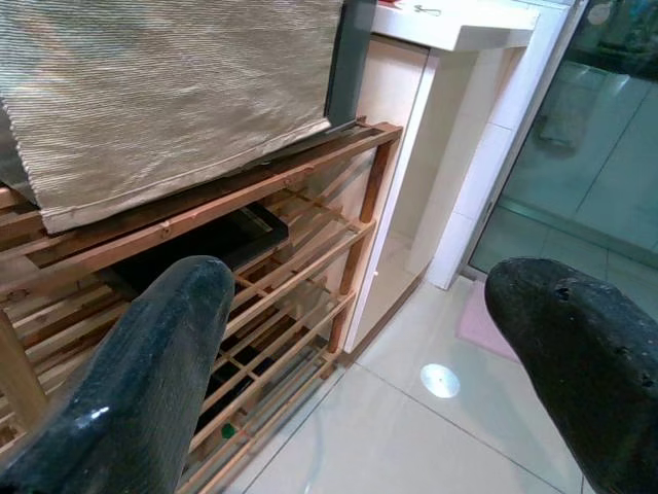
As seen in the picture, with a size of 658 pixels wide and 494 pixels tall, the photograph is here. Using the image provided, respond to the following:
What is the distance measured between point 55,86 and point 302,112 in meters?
0.253

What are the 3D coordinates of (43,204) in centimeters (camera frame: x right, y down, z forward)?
(-18.1, -2.5, 26.1)

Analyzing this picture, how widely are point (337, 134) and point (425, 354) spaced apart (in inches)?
27.84

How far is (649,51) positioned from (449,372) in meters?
0.961

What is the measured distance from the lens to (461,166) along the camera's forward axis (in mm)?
1031

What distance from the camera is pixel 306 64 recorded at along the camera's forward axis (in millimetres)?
421

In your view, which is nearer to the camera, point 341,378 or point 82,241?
point 82,241

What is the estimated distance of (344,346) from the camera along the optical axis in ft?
3.122

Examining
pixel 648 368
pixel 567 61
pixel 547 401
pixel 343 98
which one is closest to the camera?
pixel 648 368

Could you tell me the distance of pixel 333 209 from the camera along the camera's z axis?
31.57 inches

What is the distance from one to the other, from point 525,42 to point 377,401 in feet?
2.924

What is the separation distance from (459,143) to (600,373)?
3.049 feet

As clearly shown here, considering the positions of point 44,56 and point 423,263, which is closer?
point 44,56

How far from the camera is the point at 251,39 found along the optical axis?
0.340 m

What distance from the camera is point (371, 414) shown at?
0.925 meters

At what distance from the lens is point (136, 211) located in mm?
337

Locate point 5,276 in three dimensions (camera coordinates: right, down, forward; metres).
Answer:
(-0.205, 0.021, 0.261)

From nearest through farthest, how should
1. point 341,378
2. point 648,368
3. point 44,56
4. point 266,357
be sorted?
point 648,368
point 44,56
point 266,357
point 341,378

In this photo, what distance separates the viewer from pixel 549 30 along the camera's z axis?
937mm

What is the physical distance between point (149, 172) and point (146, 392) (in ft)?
0.934

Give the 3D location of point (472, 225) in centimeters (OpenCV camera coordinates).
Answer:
(41.3, -5.0, 118.3)

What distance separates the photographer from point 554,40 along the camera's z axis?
0.948 meters

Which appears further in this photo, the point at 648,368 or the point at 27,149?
the point at 27,149
